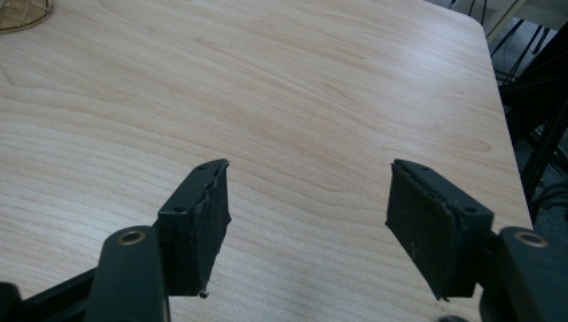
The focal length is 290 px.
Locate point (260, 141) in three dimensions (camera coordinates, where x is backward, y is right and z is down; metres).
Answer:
(-0.194, -0.015, -0.013)

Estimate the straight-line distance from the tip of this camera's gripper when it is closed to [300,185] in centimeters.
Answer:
6.8

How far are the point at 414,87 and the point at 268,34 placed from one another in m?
0.142

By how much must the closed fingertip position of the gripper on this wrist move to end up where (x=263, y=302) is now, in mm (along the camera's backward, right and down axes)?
(-25, -18, 61)

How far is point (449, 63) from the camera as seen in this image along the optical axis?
0.981 ft

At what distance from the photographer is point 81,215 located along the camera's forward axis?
0.476 ft

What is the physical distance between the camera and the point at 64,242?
0.449 feet

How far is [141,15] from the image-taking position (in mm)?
251

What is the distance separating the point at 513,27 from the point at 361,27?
1530 mm

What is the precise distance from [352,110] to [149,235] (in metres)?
0.193

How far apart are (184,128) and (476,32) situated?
0.369 meters

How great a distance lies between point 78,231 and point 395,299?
0.162 meters

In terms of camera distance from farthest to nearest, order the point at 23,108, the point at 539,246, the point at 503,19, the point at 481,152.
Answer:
the point at 503,19
the point at 481,152
the point at 23,108
the point at 539,246

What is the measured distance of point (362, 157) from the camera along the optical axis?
0.202m

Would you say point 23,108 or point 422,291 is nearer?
point 422,291

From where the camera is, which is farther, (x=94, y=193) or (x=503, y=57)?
(x=503, y=57)

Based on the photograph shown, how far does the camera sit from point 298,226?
16.3cm

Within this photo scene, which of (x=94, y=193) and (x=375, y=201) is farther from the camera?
(x=375, y=201)

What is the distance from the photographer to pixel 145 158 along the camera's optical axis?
0.559 feet

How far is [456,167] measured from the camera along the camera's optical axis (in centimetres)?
21.4

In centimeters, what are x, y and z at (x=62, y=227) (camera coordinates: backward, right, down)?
(-14.0, -10.7, 3.2)

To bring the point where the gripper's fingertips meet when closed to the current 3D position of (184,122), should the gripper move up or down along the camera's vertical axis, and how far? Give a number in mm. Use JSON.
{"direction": "up", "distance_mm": 31}

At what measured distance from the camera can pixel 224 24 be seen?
0.868 feet

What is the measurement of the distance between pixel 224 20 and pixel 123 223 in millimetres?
203

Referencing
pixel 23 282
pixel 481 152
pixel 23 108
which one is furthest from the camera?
pixel 481 152

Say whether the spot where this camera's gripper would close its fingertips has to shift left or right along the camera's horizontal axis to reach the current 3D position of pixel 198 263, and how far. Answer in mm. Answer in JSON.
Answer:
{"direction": "left", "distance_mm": 30}

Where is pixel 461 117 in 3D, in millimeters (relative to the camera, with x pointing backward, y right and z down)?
(-250, 154, -37)
